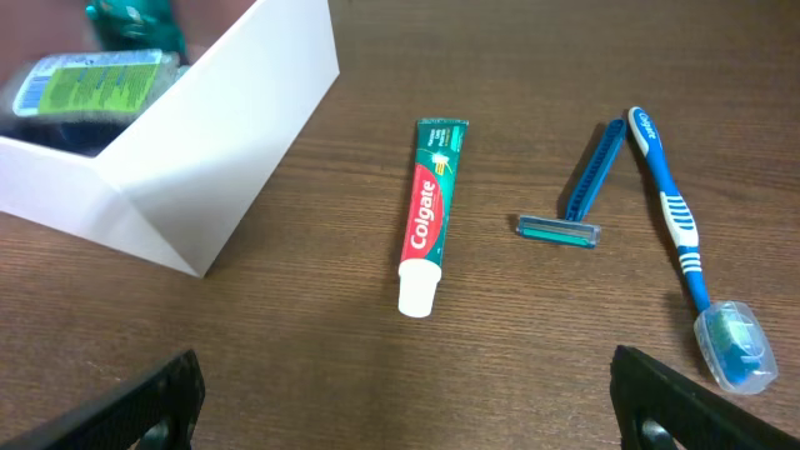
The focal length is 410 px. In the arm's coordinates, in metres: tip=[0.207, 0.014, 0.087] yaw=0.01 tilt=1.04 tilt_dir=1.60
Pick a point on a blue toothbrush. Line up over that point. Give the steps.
Blue toothbrush: pixel (731, 338)
Where the gripper would land: (401, 433)
Error right in the picture ≈ 0.142 m
Error up in the picture ≈ 0.035 m
Picture right, in the arm's axes = (cos(yaw), sin(yaw)) = (cos(0.01), sin(0.01)) = (1.000, 0.010)
Picture up, in the arm's axes = (-sin(yaw), cos(yaw)) = (-0.010, 1.000)
Move = error right · picture right + error up · picture up = 0.142 · (1.000, 0.010) + 0.035 · (-0.010, 1.000) = (0.142, 0.036) m
New position = tip + move = (0.207, 0.014) + (0.142, 0.036) = (0.349, 0.050) m
Length of the move = √(0.142² + 0.036²) = 0.146 m
Lined up to begin with (within 0.02 m)? 0.146 ≥ 0.02, so no
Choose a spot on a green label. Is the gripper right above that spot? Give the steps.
Green label: pixel (109, 88)
Where the gripper would land: (401, 433)
Error right in the picture ≈ -0.174 m
Error up in the picture ≈ 0.177 m
Picture right, in the arm's axes = (cos(yaw), sin(yaw)) = (cos(0.01), sin(0.01)) = (1.000, 0.010)
Picture up, in the arm's axes = (-sin(yaw), cos(yaw)) = (-0.010, 1.000)
Move = error right · picture right + error up · picture up = -0.174 · (1.000, 0.010) + 0.177 · (-0.010, 1.000) = (-0.176, 0.175) m
New position = tip + move = (0.207, 0.014) + (-0.176, 0.175) = (0.031, 0.189) m
Length of the move = √((-0.176)² + 0.175²) = 0.248 m
Lined up (within 0.02 m)? 0.248 ≥ 0.02, so no
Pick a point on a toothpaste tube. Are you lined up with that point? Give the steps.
Toothpaste tube: pixel (440, 131)
Where the gripper would land: (401, 433)
Error right in the picture ≈ 0.025 m
Error up in the picture ≈ 0.172 m
Picture right, in the arm's axes = (cos(yaw), sin(yaw)) = (cos(0.01), sin(0.01)) = (1.000, 0.010)
Picture up, in the arm's axes = (-sin(yaw), cos(yaw)) = (-0.010, 1.000)
Move = error right · picture right + error up · picture up = 0.025 · (1.000, 0.010) + 0.172 · (-0.010, 1.000) = (0.023, 0.172) m
New position = tip + move = (0.207, 0.014) + (0.023, 0.172) = (0.230, 0.186) m
Length of the move = √(0.023² + 0.172²) = 0.174 m
Lined up (within 0.02 m)? 0.174 ≥ 0.02, so no
